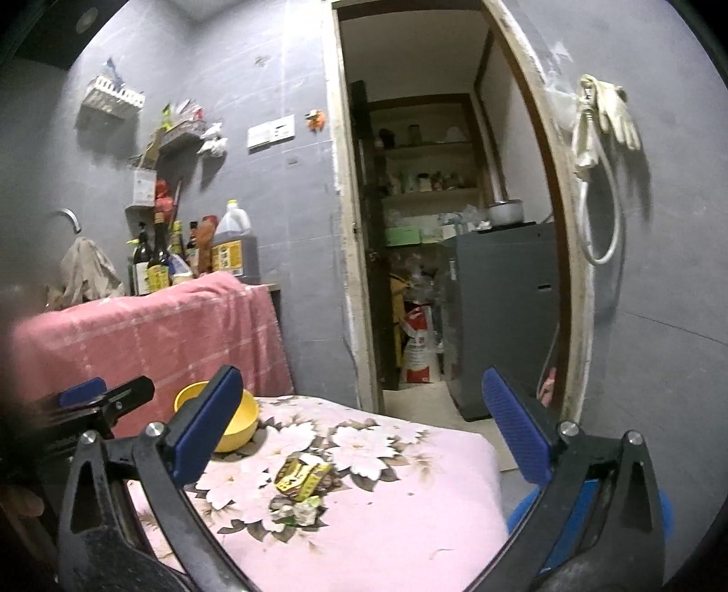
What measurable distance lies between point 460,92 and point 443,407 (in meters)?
2.267

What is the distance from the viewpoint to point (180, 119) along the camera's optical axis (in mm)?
779

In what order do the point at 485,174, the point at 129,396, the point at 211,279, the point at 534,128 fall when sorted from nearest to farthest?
the point at 129,396 < the point at 211,279 < the point at 534,128 < the point at 485,174

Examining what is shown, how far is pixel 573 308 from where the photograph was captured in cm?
69.3

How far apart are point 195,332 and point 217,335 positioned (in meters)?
0.058

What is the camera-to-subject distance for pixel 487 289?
105.7 cm

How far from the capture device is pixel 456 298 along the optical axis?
1.159 m

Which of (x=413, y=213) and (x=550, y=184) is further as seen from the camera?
(x=413, y=213)

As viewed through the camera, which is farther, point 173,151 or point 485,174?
point 485,174

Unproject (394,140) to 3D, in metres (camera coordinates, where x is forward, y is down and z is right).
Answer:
(1.946, -1.153, 0.274)

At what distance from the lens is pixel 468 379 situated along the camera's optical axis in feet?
3.646

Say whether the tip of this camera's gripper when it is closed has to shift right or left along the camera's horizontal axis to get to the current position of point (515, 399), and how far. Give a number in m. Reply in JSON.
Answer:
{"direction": "right", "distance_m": 0.053}

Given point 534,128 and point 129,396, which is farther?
point 534,128

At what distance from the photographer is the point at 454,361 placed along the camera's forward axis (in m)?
1.287

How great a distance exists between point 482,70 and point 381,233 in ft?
4.580

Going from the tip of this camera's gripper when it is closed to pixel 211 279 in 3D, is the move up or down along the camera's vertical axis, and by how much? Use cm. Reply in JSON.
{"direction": "up", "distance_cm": 5.8}

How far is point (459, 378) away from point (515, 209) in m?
0.835

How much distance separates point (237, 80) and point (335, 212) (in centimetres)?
73.4

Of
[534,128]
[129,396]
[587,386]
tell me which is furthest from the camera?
[534,128]

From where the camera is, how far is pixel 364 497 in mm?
271

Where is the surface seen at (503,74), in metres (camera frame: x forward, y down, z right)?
(1.086, -1.235, 0.827)

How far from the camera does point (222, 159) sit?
0.834 meters

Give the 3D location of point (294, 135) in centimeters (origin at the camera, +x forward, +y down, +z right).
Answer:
(77.7, -48.9, -20.6)

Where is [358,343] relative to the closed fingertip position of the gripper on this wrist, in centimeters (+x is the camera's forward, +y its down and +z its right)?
(67.7, 12.1, -0.2)

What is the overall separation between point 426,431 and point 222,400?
15.18 inches

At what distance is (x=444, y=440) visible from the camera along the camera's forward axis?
1.199 ft

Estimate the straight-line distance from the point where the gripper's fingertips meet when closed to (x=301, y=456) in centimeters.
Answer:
25.6
